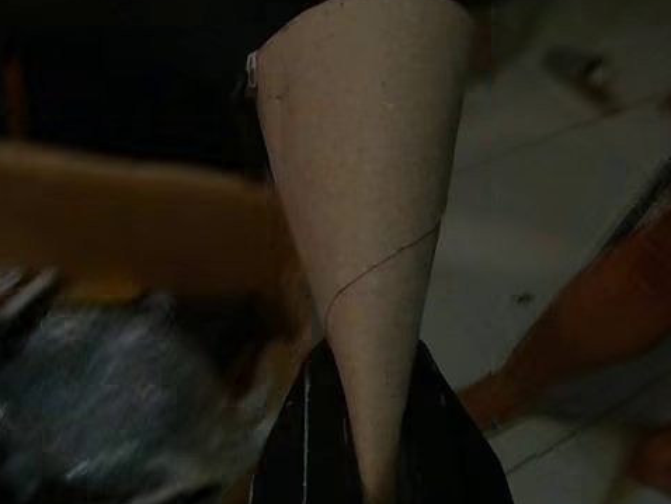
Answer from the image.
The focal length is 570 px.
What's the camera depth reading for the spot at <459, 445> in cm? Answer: 7.2
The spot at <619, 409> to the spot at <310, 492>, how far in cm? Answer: 104.4
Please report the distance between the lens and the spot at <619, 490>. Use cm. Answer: 87.3
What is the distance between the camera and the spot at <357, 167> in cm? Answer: 8.5
